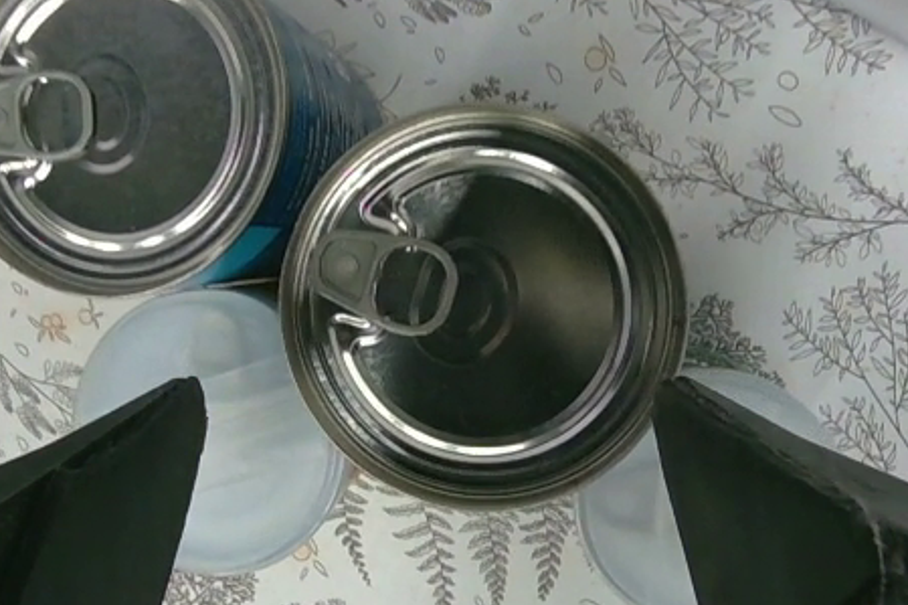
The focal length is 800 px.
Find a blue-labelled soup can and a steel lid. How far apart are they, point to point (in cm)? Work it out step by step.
Blue-labelled soup can: at (140, 124), depth ≈ 18.0 cm
Steel lid: at (482, 300), depth ≈ 16.9 cm
Offset across the image ≈ 8.7 cm
Depth offset = 18.0 - 16.9 = 1.1 cm
Distance = √(offset across the image² + depth offset²) = √(8.7² + 1.1²) = 8.8 cm
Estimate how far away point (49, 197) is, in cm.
18.4
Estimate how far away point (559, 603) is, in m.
0.278
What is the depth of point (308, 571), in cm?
29.2
